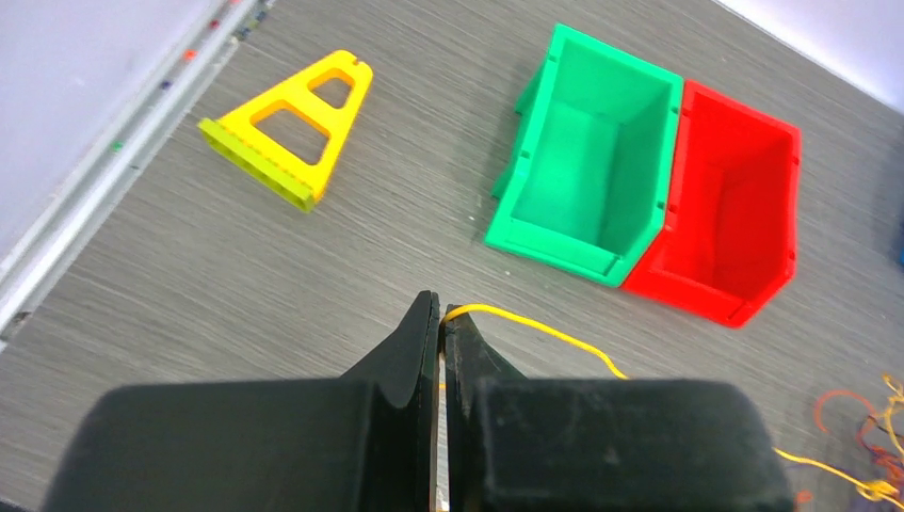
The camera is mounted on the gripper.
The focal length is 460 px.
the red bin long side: 18.1 centimetres
